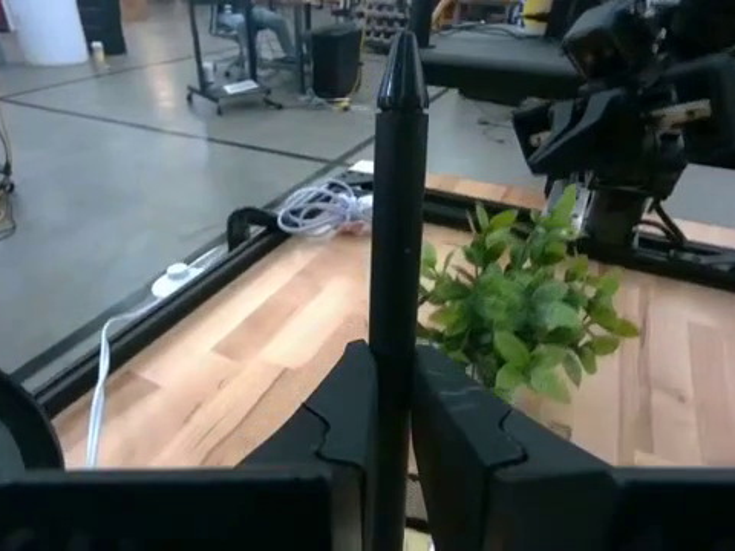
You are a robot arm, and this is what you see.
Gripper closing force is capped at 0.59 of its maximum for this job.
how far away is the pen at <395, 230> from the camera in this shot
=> 9.4cm
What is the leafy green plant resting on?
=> The leafy green plant is resting on the wooden tabletop.
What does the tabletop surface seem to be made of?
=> It seems to be made of light-coloured wood.
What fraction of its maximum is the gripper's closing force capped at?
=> 0.59 of its maximum
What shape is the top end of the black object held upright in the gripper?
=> Tapered, like a blunt cone
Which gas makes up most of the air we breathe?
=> Nitrogen
